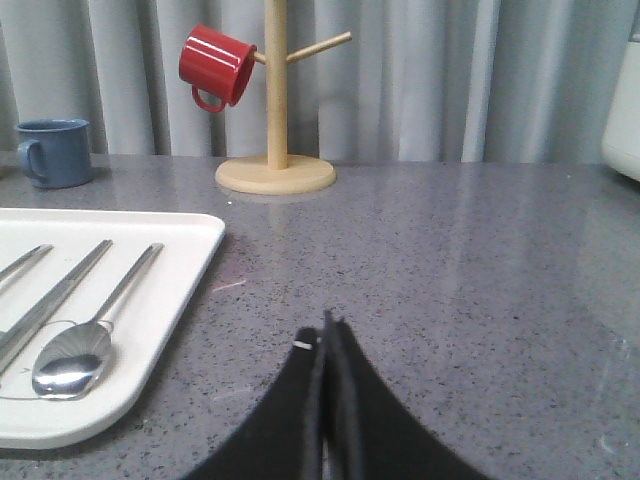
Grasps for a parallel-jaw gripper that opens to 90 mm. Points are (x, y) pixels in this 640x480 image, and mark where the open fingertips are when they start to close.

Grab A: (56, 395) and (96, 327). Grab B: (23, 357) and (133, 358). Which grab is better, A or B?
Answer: B

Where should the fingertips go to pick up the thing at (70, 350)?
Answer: [[16, 358], [138, 362]]

